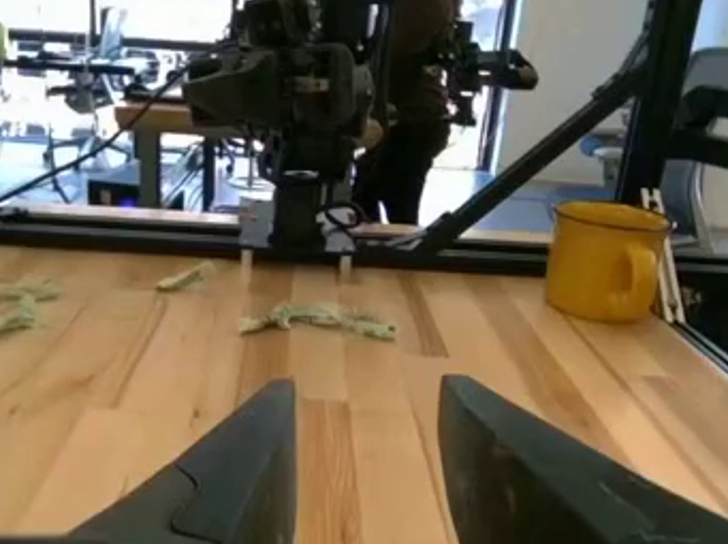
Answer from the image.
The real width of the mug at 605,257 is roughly eleven centimetres.
